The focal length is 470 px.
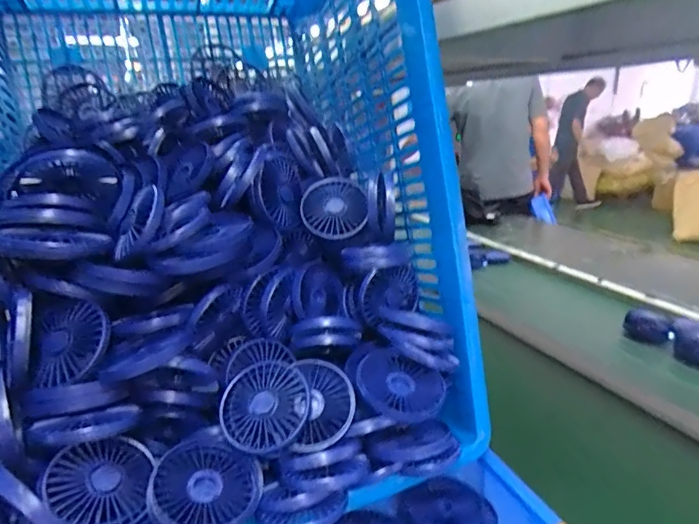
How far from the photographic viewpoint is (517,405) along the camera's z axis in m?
1.013

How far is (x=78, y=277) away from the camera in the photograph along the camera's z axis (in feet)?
1.462

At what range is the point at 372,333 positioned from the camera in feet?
1.822

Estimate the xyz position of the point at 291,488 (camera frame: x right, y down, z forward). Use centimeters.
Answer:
(-5.2, 20.5, 43.1)

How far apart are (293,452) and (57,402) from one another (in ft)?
0.691

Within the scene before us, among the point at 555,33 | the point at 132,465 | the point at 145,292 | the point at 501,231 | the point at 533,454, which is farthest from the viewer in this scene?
the point at 501,231

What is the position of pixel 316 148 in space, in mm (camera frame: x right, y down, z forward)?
(-47, -164, 690)

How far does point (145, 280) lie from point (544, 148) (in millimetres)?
2301

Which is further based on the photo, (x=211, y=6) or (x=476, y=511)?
(x=211, y=6)

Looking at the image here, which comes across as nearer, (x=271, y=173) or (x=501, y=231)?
(x=271, y=173)

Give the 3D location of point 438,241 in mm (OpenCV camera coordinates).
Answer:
(102, -24, 543)

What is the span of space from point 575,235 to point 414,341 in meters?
1.595

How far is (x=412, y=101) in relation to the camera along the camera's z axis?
0.523 m

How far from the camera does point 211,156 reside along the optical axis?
0.576 metres

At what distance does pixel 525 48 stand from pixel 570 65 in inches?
6.05

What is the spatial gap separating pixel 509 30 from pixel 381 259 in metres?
0.978

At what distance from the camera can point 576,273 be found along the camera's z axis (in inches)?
53.92

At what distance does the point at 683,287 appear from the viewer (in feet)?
4.016

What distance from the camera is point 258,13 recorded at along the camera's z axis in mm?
807

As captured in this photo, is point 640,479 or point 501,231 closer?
point 640,479

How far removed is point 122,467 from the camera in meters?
0.412

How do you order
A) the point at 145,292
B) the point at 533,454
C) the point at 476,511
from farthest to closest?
the point at 533,454, the point at 476,511, the point at 145,292

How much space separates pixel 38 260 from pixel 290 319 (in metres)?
0.254
